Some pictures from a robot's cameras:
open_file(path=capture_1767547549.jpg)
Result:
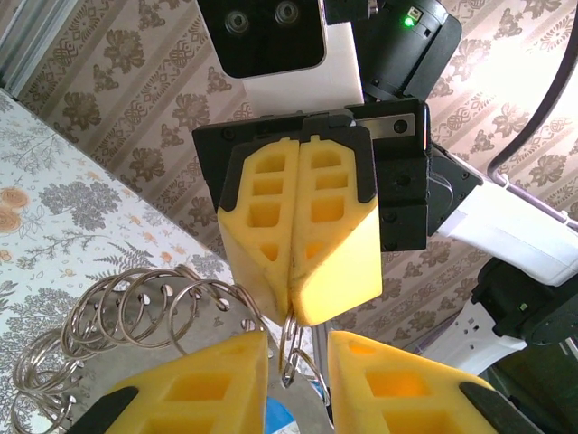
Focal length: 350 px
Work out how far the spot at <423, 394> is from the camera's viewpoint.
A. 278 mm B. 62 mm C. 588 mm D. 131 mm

B

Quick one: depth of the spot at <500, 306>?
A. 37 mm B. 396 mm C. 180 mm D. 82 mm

B

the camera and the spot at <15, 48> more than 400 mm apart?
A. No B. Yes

B

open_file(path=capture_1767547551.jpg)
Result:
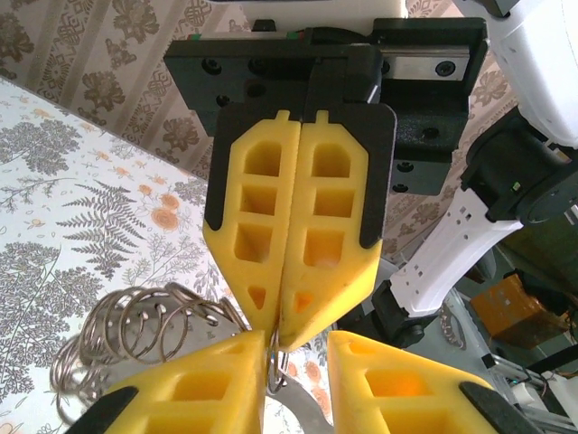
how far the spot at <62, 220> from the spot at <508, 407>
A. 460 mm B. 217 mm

A

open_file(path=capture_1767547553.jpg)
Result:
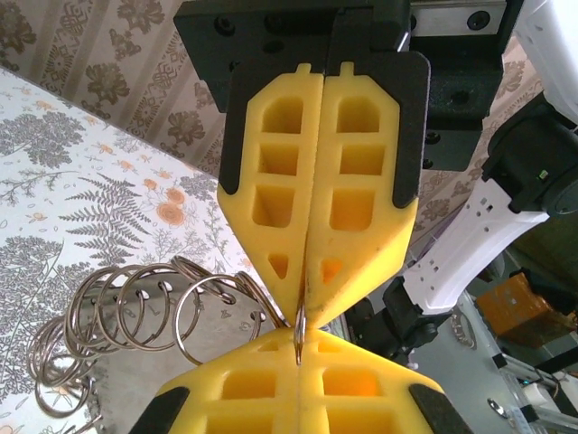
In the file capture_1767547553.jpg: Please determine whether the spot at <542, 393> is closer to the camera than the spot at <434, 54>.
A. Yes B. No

B

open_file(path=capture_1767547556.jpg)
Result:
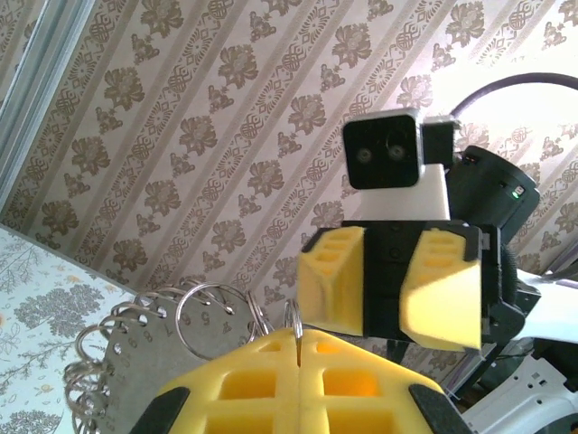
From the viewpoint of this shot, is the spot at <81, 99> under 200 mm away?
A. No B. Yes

A

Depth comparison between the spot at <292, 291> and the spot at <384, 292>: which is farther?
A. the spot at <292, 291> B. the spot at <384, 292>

A

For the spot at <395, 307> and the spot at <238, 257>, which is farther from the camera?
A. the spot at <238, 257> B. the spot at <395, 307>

A

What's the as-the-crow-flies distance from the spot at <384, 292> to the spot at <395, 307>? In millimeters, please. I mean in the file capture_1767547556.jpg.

11 mm

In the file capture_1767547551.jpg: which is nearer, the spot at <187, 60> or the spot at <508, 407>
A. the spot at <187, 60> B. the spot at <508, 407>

B

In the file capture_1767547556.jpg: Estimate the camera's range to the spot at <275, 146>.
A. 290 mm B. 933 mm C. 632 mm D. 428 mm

C

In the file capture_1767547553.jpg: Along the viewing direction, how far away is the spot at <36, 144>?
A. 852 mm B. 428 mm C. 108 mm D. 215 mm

B

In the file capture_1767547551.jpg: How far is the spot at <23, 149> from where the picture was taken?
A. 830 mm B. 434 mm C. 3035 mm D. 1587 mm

B

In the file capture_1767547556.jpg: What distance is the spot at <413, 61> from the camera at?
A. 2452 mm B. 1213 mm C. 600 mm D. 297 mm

C

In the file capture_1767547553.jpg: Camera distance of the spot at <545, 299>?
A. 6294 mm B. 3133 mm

B

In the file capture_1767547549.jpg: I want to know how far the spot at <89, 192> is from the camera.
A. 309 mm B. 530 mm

B

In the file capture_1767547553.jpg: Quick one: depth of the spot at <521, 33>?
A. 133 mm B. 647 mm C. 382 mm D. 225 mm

D

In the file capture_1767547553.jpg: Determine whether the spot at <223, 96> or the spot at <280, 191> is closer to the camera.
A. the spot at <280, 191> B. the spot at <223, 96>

A

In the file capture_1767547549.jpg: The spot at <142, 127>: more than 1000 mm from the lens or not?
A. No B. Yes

A

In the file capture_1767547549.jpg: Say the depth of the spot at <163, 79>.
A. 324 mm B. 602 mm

B

